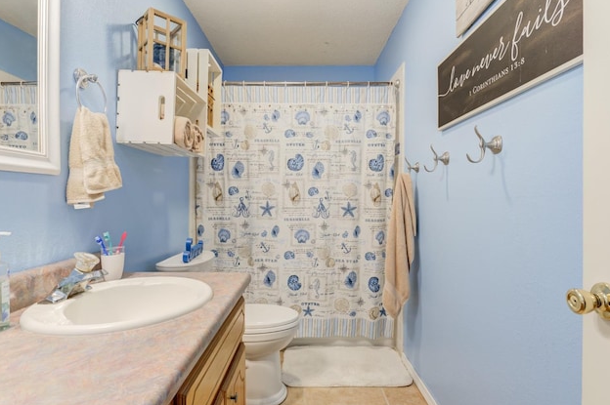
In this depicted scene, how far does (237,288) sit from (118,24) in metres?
1.20

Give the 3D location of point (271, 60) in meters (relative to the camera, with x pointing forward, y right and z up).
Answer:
(2.96, -0.32, 1.34)

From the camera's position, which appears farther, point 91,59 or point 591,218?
point 91,59

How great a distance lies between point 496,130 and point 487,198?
0.25 metres

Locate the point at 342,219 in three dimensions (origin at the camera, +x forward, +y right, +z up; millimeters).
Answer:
(2255, 267, -118)

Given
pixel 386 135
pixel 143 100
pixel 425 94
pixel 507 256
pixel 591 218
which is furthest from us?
pixel 386 135

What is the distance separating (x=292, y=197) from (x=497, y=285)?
1407mm

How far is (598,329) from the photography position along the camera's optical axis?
57cm

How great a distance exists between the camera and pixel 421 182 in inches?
72.4

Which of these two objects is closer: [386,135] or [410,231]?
[410,231]

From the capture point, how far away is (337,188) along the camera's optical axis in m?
2.25

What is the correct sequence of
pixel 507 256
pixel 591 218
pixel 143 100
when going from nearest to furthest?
pixel 591 218, pixel 507 256, pixel 143 100

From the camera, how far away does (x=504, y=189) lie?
1072 mm

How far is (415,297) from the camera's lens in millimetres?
1898

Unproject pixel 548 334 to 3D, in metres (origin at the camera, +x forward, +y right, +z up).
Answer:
(0.88, 0.67, -0.36)

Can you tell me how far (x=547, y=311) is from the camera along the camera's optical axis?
2.90ft

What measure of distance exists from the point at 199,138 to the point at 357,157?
1113 mm

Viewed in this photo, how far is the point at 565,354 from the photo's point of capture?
825 mm

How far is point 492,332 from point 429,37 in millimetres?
1451

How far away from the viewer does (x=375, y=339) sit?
2325 mm

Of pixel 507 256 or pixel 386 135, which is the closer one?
pixel 507 256

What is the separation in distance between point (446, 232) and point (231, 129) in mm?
1554

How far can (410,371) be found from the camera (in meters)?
2.00
